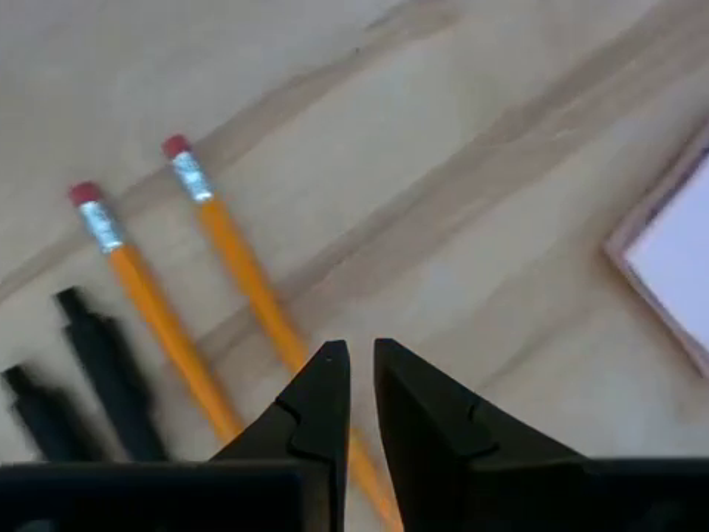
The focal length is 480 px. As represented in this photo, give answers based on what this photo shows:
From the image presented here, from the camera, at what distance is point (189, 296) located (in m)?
0.14

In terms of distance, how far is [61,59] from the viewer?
0.12m

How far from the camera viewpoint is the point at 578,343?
17.8 centimetres

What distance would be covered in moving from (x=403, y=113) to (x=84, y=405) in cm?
13.0

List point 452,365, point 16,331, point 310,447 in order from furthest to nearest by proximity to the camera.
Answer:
point 452,365 → point 16,331 → point 310,447

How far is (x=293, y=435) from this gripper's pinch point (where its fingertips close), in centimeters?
4.8

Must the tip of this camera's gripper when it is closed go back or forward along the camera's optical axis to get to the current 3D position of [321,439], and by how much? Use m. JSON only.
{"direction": "back", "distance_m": 0.048}

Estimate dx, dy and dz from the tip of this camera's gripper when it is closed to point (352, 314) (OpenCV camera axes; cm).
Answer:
(-0.1, -0.5, 4.3)

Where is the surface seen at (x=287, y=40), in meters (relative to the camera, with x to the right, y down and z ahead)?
(-0.020, -0.065, 0.137)

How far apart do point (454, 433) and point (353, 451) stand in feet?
0.33

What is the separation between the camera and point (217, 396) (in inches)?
5.56

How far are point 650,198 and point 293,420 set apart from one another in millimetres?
162

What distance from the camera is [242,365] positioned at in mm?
145

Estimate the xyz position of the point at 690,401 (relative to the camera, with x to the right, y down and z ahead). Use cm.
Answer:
(12.9, 5.2, 19.5)

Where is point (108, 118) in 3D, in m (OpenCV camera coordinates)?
(-0.068, -0.041, 0.126)

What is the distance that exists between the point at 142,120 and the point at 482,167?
0.344ft

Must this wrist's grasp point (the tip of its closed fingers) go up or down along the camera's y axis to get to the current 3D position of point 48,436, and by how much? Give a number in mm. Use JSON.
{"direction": "down", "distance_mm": 28}

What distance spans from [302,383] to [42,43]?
4.53 inches

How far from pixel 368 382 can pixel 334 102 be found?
88 millimetres

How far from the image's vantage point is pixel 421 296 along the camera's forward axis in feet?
0.52

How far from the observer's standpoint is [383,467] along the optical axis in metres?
0.16

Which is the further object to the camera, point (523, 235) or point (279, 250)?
point (523, 235)

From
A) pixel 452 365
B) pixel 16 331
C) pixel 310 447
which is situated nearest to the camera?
pixel 310 447

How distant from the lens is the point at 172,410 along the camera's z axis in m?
0.14

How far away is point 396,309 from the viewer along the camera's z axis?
15.7 cm

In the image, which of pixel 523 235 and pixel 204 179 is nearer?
pixel 204 179

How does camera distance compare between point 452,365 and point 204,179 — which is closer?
point 204,179
